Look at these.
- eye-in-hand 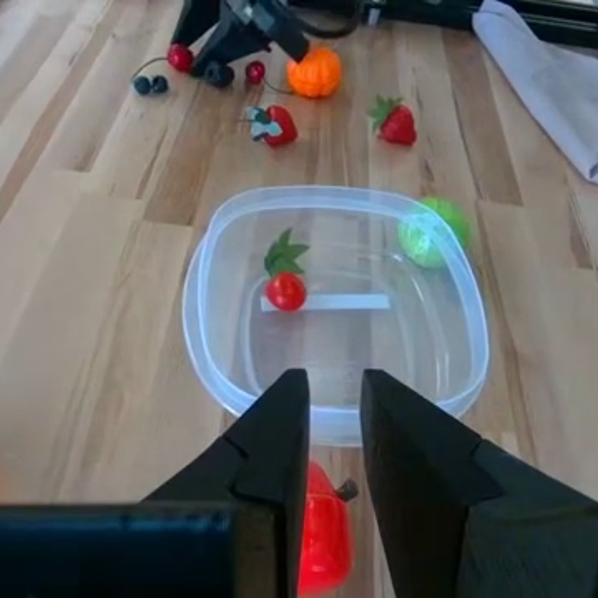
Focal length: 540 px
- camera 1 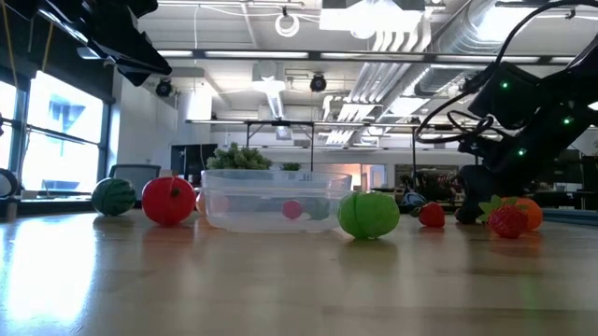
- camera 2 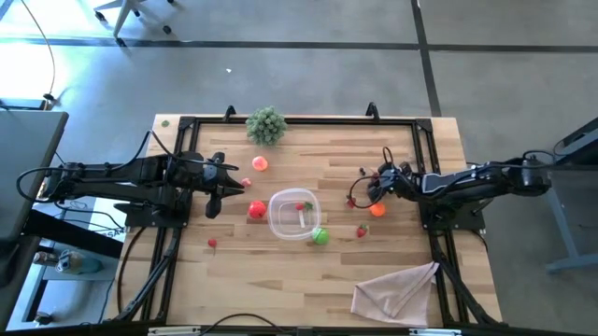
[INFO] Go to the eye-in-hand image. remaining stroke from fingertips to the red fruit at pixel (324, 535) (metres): 0.100
